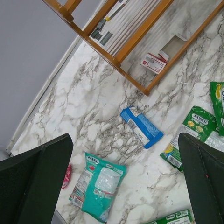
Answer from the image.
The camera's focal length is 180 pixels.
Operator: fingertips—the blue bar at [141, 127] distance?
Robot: roughly 34.8 centimeters
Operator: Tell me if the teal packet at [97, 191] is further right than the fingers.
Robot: no
